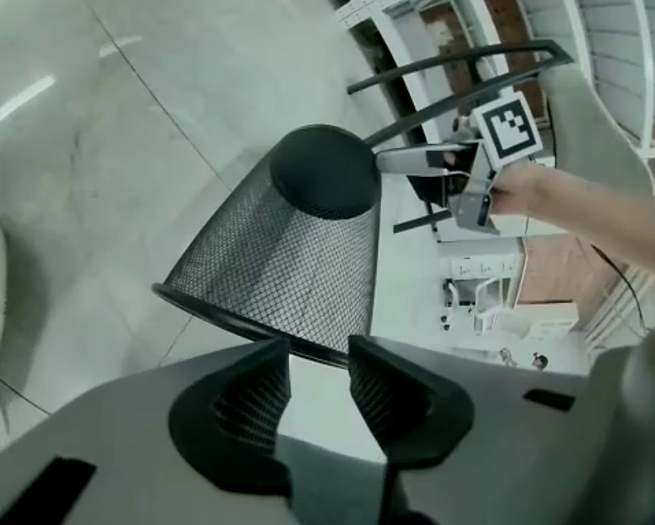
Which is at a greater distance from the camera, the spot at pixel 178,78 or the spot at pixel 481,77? spot at pixel 481,77
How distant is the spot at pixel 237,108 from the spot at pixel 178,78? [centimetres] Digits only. 11.4
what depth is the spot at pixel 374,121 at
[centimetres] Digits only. 73.6
